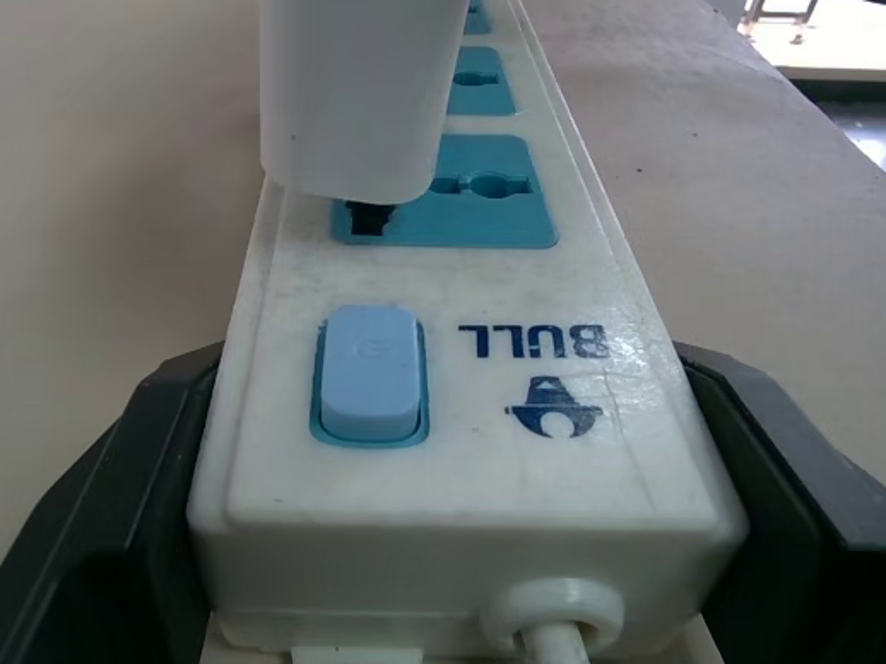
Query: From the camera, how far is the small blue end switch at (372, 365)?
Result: Approximately 7.6cm
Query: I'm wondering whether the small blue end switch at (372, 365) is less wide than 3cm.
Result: Yes
